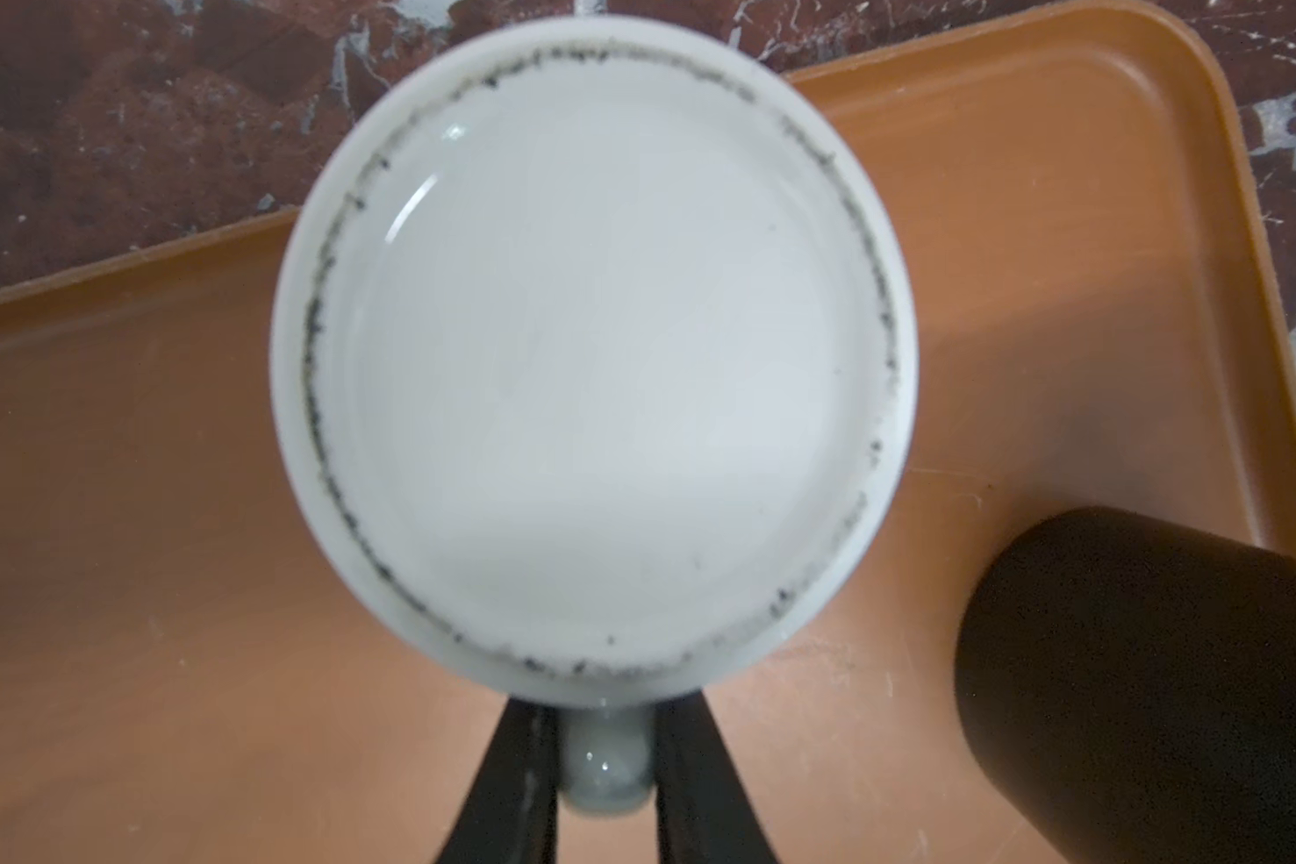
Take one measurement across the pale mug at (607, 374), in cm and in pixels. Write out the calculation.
Actual size ≈ 7.0 cm
Opposite edges: (350, 134), (838, 589)
Size in the image = sqrt((838 - 350)^2 + (589 - 134)^2) = 667 px
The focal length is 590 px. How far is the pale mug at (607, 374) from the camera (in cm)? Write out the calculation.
Depth = focal length * actual size / size in the image = 590 * 7.0 / 667 = 6.2 cm
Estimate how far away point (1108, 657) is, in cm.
11.9
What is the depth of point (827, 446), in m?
0.065
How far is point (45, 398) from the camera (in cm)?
14.4
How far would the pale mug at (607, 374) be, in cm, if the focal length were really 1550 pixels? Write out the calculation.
Depth = focal length * actual size / size in the image = 1550 * 7.0 / 667 = 16.3 cm
